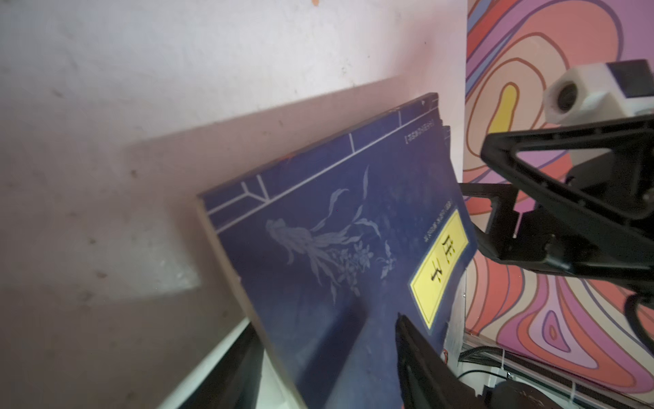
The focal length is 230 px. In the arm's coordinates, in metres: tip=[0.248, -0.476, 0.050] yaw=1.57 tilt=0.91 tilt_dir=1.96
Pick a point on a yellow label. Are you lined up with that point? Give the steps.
Yellow label: pixel (430, 280)
Where the gripper would land if lowered straight down: (328, 330)
Gap right in the picture ≈ 0.088 m
Gap up in the picture ≈ -0.010 m (measured in the arm's xy plane; from this camera angle, the point appears above the landing spot)
Picture right, in the arm's axes = (cos(yaw), sin(yaw)) = (cos(1.57), sin(1.57)) = (0.001, 1.000)
Picture up, in the arm's axes = (-sin(yaw), cos(yaw)) = (-1.000, 0.001)
Move = gap right · picture right + gap up · picture up = 0.088 · (0.001, 1.000) + (-0.010) · (-1.000, 0.001) = (0.010, 0.088) m
New position = tip + move = (0.248, -0.476) + (0.010, 0.088) = (0.258, -0.388) m
Length of the move = √(0.010² + 0.088²) = 0.089 m
Lined up (within 0.02 m)? 0.089 ≥ 0.02, so no
